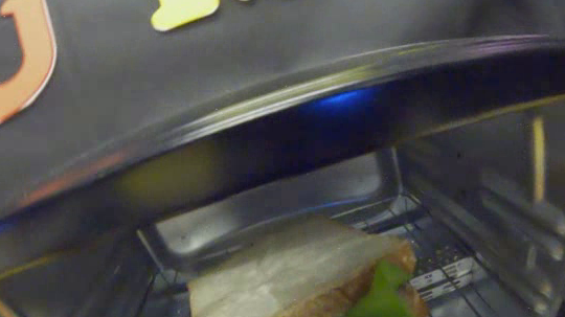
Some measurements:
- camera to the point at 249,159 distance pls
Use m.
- Its depth is about 0.073 m.
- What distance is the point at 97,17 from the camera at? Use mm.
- It's about 471 mm away.
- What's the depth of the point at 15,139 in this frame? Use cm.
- Roughly 49.8 cm.
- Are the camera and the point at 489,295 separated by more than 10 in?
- no
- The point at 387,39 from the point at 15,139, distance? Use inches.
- Somewhere around 27.3 in.
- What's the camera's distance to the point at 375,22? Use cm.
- Estimated at 50.2 cm.
